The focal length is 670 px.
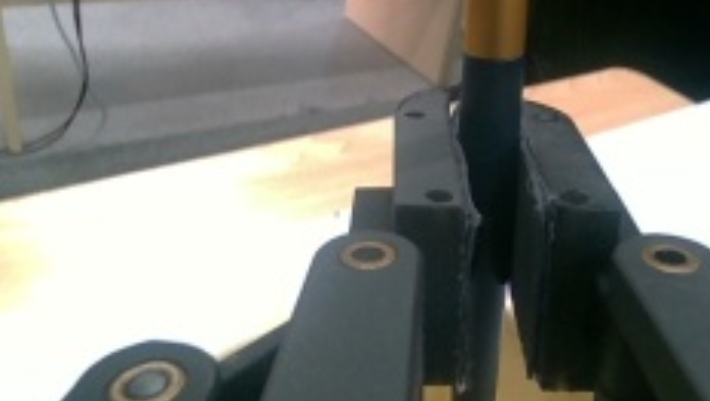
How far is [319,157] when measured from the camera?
435mm

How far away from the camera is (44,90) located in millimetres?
1782

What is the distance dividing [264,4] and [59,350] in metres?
2.29

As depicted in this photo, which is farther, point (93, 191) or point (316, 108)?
point (316, 108)

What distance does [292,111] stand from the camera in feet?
6.01

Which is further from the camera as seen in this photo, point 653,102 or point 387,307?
point 653,102

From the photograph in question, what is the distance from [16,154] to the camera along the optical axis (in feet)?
5.14

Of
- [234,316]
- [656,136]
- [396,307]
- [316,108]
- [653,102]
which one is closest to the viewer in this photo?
[396,307]

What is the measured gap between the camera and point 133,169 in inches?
61.27

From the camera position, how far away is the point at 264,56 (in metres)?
2.09

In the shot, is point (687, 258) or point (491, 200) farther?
point (491, 200)

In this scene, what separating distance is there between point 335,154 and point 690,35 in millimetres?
1045

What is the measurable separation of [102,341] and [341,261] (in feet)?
0.76

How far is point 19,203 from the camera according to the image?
1.196ft

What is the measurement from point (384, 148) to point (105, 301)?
0.704 feet

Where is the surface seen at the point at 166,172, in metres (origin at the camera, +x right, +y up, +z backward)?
(-0.110, 0.017, -0.403)

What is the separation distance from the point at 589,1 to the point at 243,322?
130.0 centimetres

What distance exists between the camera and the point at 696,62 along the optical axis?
1.21m

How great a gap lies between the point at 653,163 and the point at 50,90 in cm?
169.5

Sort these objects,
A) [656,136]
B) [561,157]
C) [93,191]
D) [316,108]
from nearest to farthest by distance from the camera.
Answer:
[561,157], [93,191], [656,136], [316,108]

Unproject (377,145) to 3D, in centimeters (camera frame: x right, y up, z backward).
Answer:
(1.7, 3.8, -45.6)

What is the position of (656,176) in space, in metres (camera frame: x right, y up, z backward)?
(0.201, 0.016, -0.427)

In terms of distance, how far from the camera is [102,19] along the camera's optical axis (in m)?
2.17
